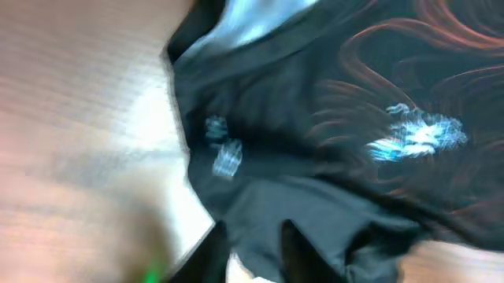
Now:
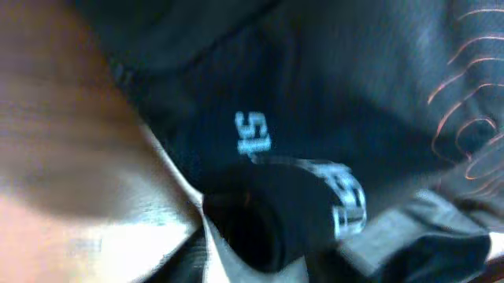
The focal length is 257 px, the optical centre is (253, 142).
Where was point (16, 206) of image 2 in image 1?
[184, 165]
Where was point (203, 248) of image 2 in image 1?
on the gripper
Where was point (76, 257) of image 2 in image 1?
[192, 194]
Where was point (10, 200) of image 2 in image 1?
[183, 163]
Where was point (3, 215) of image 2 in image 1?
[179, 168]
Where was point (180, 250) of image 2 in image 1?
on the gripper
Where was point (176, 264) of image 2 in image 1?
on the gripper
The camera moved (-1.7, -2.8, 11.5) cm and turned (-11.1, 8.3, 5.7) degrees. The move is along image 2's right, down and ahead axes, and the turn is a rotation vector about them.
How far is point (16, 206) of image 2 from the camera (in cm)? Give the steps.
Match in image 1: (184, 165)
Lens distortion: small
Without the rotation = (184, 165) rotated by (11.1, -8.3, -5.7) degrees = (143, 124)
Parallax in x = 143 − 16 = 127 px
Pixels from centre = 143 − 253 = -110 px
Depth = (focal length × move right − pixels from centre × move ahead) / parallax = (257 × (-1.7) − (-110) × 11.5) / 127 = (-436.9 − (-1265)) / 127 = 828.1 / 127 = 6.5 cm
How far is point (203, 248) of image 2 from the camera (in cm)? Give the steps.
Match in image 1: it moves with the camera, so can't triangulate
Depth by eye ≈ 7.4 cm
